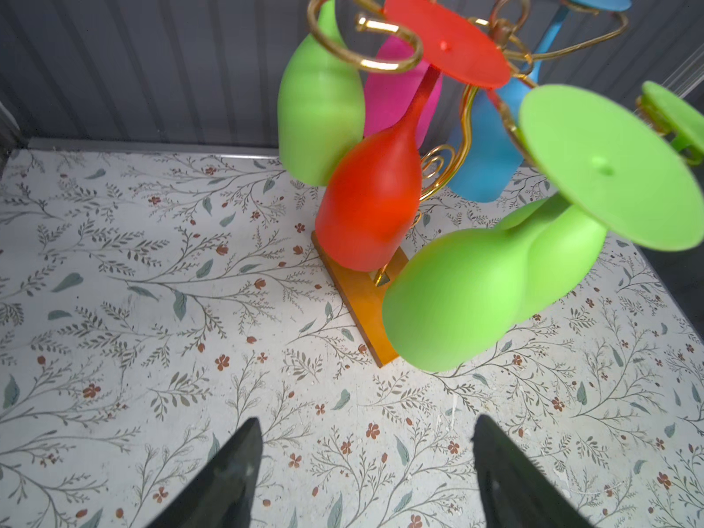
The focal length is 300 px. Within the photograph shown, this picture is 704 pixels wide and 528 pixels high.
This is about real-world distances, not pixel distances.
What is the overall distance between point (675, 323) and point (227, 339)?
77.5 centimetres

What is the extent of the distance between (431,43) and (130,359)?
408 millimetres

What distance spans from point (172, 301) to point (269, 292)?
118 millimetres

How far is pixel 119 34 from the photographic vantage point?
401 mm

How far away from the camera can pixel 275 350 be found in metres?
0.380

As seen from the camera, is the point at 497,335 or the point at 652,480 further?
the point at 652,480

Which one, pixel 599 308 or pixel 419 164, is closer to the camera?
pixel 419 164

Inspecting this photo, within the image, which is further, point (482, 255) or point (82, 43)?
point (82, 43)

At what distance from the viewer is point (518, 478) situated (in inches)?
2.64

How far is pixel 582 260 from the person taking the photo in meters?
0.157

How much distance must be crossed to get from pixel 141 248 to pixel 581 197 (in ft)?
1.579

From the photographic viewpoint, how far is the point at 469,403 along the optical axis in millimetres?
391

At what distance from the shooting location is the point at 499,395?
1.323 ft

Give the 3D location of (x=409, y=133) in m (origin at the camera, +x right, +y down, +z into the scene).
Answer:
(0.039, -0.082, 0.197)

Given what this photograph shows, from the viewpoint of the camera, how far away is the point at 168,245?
16.63 inches

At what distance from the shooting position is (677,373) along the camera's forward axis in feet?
1.549

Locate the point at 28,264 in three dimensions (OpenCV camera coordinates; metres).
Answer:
(-0.390, 0.000, 0.378)
